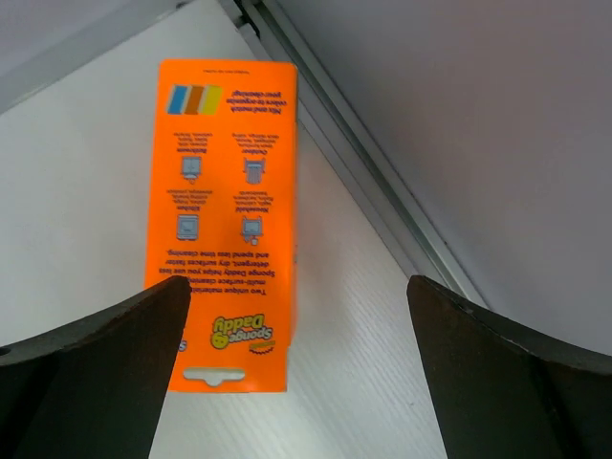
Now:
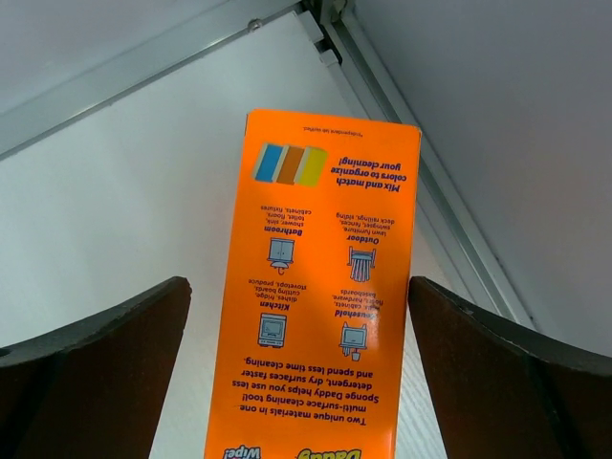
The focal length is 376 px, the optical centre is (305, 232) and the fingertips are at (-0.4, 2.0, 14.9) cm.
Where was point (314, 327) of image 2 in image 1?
[220, 221]
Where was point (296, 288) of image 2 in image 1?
[204, 193]
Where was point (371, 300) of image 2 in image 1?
[263, 197]
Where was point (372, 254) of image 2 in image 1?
[262, 162]
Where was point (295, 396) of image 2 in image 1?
[208, 276]
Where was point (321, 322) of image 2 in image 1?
[225, 218]
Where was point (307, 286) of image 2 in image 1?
[213, 191]
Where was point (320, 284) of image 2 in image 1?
[223, 188]
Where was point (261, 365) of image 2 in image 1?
[180, 255]
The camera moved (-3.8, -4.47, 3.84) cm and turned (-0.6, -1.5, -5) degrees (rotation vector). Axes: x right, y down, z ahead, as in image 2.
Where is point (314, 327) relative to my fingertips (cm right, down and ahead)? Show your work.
In image 1: (220, 221)
Lens distortion: small
Without the rotation = (220, 221) rotated by (0.6, 1.5, 5) degrees = (232, 210)
Parallax in y = 210 − 327 = -117 px
Pixels from centre = 210 − 232 = -22 px
Depth = (focal length × move down − pixels from centre × move ahead) / parallax = (376 × (-4.47) − (-22) × 3.84) / (-117) = (-1680.72 − (-84.48)) / (-117) = -1596.24 / (-117) = 13.6 cm
Right of the camera = (x − centre x) × depth / focal length = (314 − 305) × 13.6 / 376 = 0.3 cm
Down from the camera = (y − centre y) × depth / focal length = (327 − 232) × 13.6 / 376 = 3.4 cm
From the fingertips = (right, down, depth) − fingertips = (0.3, 3.4, 13.6) − (-0.4, 2.0, 14.9) = (0.7, 1.4, -1.3) cm
Would the fingertips close on that exact spot? yes
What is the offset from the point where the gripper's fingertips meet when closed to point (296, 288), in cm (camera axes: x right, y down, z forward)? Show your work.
In image 1: (204, 193)
Lens distortion: small
Without the rotation = (204, 193) rotated by (0.6, 1.5, 5) degrees = (218, 181)
Parallax in y = 181 − 288 = -107 px
Pixels from centre = 181 − 232 = -51 px
Depth = (focal length × move down − pixels from centre × move ahead) / parallax = (376 × (-4.47) − (-51) × 3.84) / (-107) = (-1680.72 − (-195.84)) / (-107) = -1484.88 / (-107) = 13.9 cm
Right of the camera = (x − centre x) × depth / focal length = (296 − 305) × 13.9 / 376 = -0.3 cm
Down from the camera = (y − centre y) × depth / focal length = (288 − 232) × 13.9 / 376 = 2.1 cm
From the fingertips = (right, down, depth) − fingertips = (-0.3, 2.1, 13.9) − (-0.4, 2.0, 14.9) = (0.1, 0.1, -1.0) cm
Would the fingertips close on that exact spot? yes
